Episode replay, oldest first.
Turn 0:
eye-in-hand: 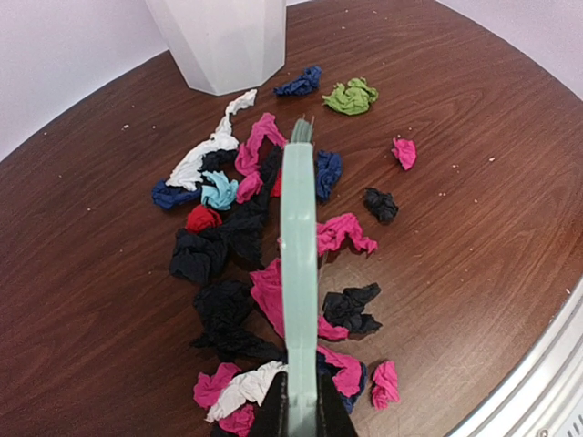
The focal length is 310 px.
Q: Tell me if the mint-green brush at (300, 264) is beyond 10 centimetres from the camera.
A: No
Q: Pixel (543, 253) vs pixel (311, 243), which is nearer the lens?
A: pixel (311, 243)
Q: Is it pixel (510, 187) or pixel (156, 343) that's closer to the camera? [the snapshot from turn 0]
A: pixel (156, 343)
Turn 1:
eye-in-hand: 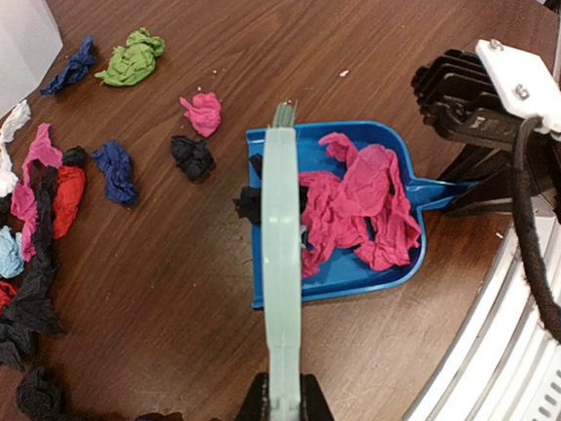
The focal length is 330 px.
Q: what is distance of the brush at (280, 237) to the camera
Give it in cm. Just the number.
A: 8.3
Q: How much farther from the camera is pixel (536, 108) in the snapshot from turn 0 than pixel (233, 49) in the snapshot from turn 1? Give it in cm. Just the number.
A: 9.7
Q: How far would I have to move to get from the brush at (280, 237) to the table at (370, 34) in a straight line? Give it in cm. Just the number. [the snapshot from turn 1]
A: 27.9
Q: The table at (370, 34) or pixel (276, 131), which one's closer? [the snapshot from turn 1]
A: pixel (276, 131)
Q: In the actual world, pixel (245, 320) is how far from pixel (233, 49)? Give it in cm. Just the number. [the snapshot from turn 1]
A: 23.4
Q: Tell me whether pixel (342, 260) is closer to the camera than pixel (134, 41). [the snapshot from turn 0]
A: Yes
